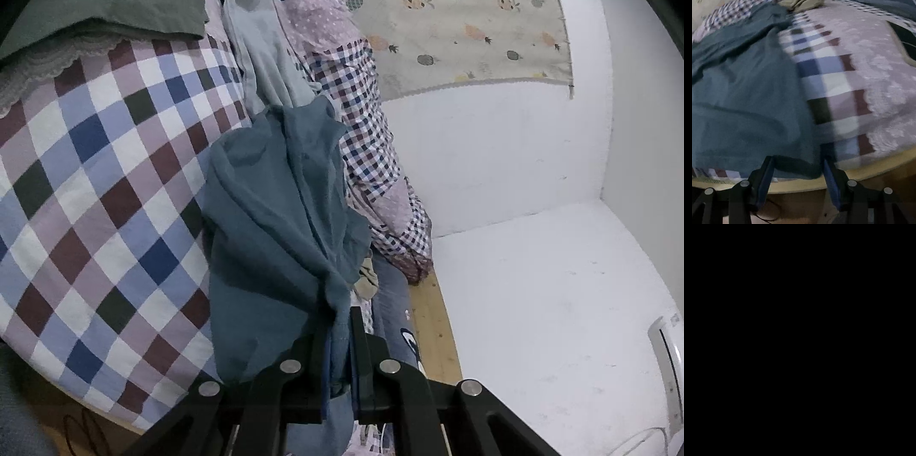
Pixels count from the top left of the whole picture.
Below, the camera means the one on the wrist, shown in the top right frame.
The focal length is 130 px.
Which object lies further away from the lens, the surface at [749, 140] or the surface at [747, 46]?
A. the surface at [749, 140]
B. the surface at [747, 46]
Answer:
B
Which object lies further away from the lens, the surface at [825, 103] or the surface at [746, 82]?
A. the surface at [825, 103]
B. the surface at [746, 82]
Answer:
B
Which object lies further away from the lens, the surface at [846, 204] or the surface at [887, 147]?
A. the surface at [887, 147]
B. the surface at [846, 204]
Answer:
A
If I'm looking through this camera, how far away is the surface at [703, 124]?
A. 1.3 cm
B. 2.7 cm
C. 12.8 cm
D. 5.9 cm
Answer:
C
